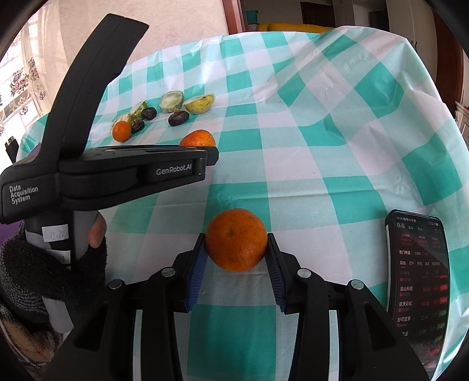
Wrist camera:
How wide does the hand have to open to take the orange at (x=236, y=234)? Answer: 3.7 cm.
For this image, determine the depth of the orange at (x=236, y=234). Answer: 10.0 cm.
